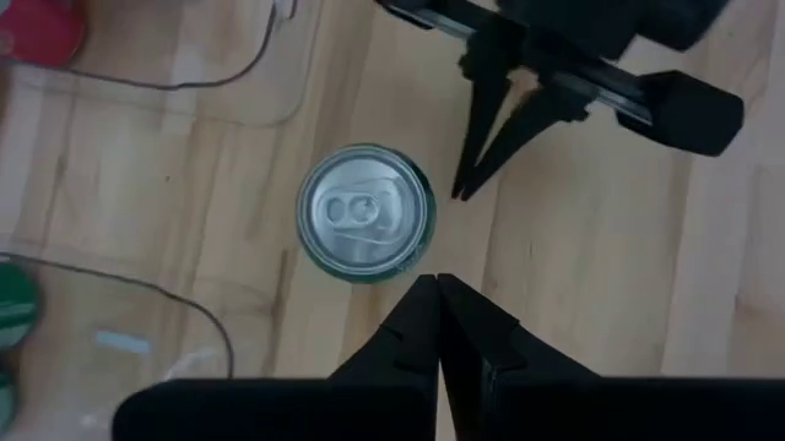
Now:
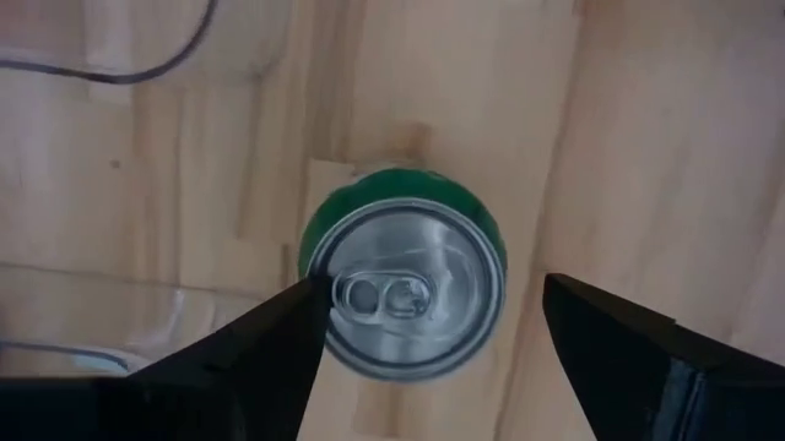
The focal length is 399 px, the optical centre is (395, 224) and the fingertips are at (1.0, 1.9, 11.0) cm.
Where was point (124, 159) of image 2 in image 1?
[174, 176]
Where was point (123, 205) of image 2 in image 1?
[165, 210]
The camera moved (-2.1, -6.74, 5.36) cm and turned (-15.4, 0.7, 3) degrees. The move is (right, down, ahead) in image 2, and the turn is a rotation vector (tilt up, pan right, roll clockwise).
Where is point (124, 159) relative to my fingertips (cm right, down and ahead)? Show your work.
Same point in image 1: (174, 176)
Lens distortion: small
With the camera's turn undone = (174, 176) rotated by (15.4, -0.7, -3) degrees = (147, 73)
Parallax in y = 73 - 159 = -86 px
Pixels from centre = 73 - 224 = -151 px
Depth = (focal length * move down - pixels from centre * move ahead) / parallax = (399 * (-6.74) - (-151) * 5.36) / (-86) = (-2689.26 - (-809.36)) / (-86) = -1879.9 / (-86) = 21.9 cm
Right of the camera ≈ -15.1 cm
Down from the camera ≈ -3.6 cm
Offset = (right, down, depth) - fingertips = (-15.1, -3.6, 21.9) - (1.0, 1.9, 11.0) = (-16.1, -5.5, 10.9) cm
Would closing now pinch that exact spot? no
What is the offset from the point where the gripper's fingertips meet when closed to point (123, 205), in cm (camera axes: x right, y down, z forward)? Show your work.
Same point in image 1: (165, 210)
Lens distortion: small
With the camera's turn undone = (165, 210) rotated by (15.4, -0.7, -3) degrees = (145, 112)
Parallax in y = 112 - 205 = -93 px
Pixels from centre = 112 - 224 = -112 px
Depth = (focal length * move down - pixels from centre * move ahead) / parallax = (399 * (-6.74) - (-112) * 5.36) / (-93) = (-2689.26 - (-600.32)) / (-93) = -2088.94 / (-93) = 22.5 cm
Right of the camera ≈ -15.6 cm
Down from the camera ≈ -1.1 cm
Offset = (right, down, depth) - fingertips = (-15.6, -1.1, 22.5) - (1.0, 1.9, 11.0) = (-16.6, -3.0, 11.5) cm
Would closing now pinch that exact spot? no
